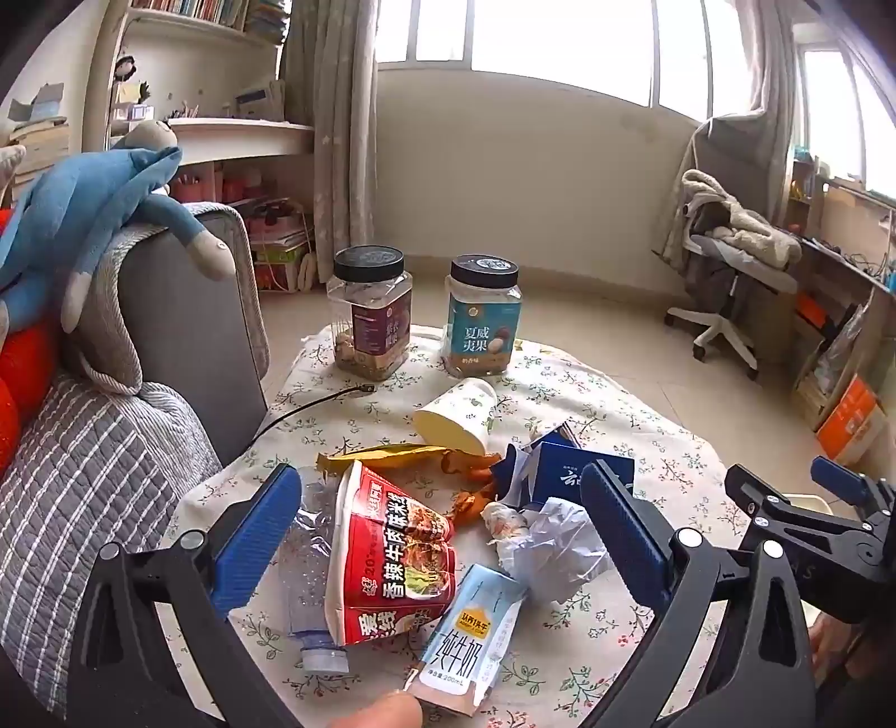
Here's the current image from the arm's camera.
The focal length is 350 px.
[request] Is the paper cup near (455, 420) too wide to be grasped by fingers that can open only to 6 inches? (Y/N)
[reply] N
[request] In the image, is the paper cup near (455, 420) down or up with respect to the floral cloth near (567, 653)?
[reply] up
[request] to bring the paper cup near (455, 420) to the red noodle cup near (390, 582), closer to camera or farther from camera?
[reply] closer
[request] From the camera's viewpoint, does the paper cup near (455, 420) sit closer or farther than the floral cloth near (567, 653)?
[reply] farther
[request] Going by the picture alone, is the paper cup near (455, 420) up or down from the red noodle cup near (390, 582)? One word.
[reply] up
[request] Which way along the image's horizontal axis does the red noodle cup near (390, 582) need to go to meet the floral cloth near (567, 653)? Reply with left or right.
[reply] right
